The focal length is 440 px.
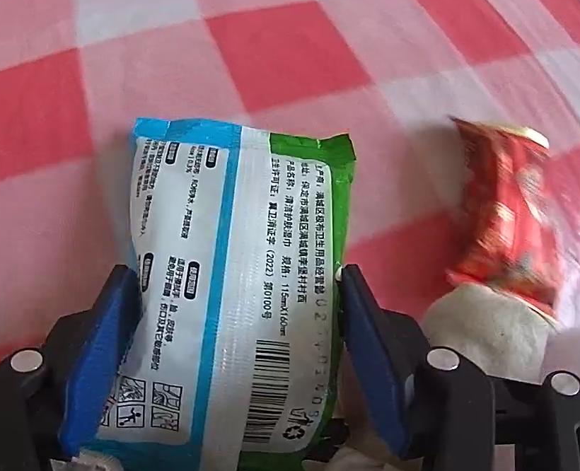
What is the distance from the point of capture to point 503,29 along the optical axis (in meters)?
0.202

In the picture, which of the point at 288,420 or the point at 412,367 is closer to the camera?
the point at 412,367

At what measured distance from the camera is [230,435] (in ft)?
0.330

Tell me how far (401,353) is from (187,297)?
0.054 meters

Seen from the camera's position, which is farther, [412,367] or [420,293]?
[420,293]

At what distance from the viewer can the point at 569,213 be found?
162 mm

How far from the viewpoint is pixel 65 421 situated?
0.065m

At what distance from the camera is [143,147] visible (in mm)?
125

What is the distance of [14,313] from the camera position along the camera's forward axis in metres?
0.114

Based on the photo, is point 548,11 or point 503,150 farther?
point 548,11

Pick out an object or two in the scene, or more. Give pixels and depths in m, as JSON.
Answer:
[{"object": "red snack wrapper", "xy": [504, 218], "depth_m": 0.133}, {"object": "red-and-white checked tablecloth", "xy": [12, 137], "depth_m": 0.134}, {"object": "crumpled tissue", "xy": [485, 327], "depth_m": 0.101}]

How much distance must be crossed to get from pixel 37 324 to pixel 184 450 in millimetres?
59

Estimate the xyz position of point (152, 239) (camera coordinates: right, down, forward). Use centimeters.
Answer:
(-3.6, 0.2, 11.2)

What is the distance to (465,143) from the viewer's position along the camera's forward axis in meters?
0.152

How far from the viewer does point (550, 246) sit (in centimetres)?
13.9

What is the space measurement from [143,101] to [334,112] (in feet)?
0.238

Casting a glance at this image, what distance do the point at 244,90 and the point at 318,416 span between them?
117mm

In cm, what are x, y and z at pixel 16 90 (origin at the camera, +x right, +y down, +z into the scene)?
(-10.9, -5.5, 14.2)
